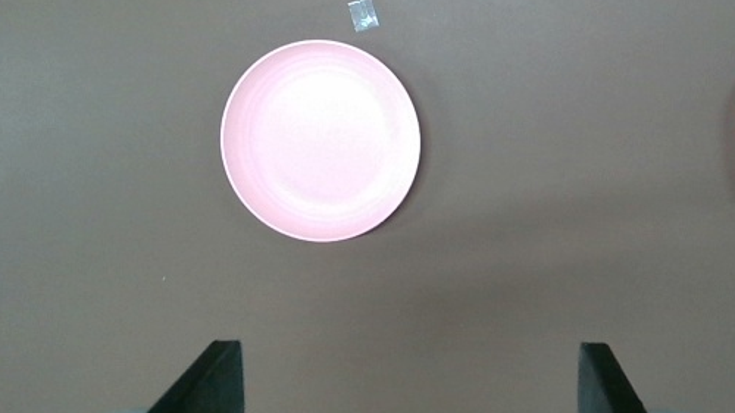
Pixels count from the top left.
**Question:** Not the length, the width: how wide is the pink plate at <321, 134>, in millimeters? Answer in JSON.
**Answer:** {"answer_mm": 195}

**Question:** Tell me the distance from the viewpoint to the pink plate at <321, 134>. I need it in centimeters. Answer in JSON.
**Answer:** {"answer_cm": 56.9}

